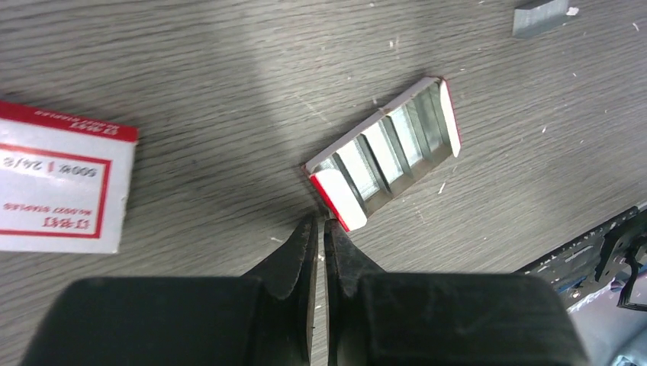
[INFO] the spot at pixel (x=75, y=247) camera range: 3.9 inches.
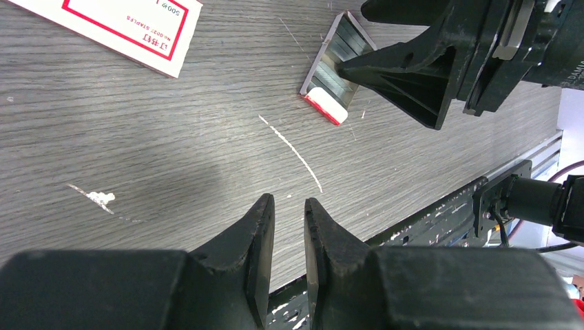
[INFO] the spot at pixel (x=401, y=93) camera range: 7.8 inches.
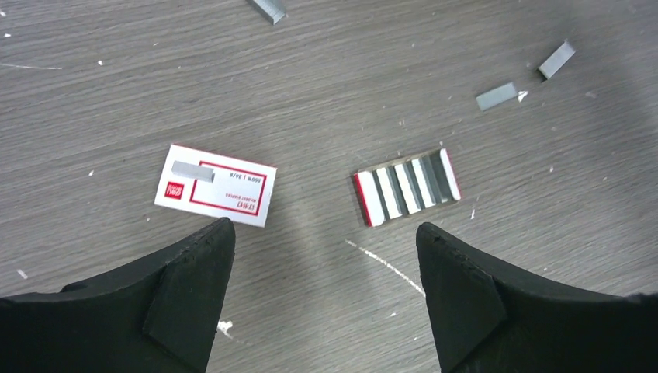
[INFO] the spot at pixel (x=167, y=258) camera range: 3.8 inches.
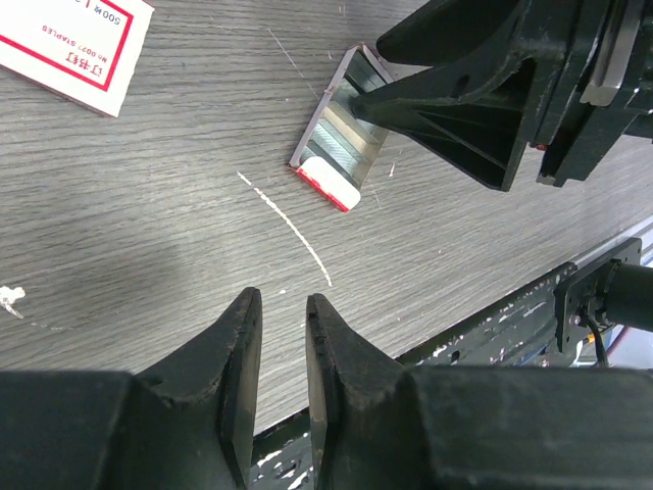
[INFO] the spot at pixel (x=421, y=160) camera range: 10.4 inches.
